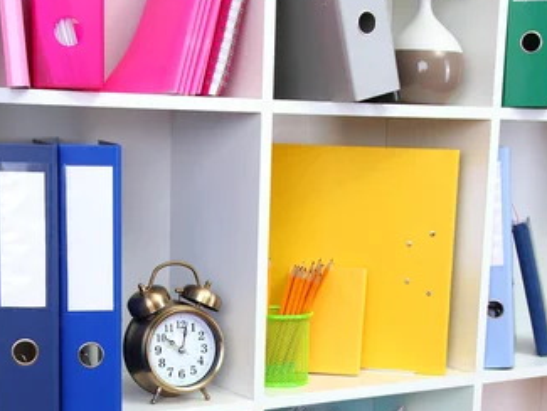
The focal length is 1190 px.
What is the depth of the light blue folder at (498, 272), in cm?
186.0
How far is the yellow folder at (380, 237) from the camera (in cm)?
180.1
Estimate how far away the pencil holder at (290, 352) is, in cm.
167.5
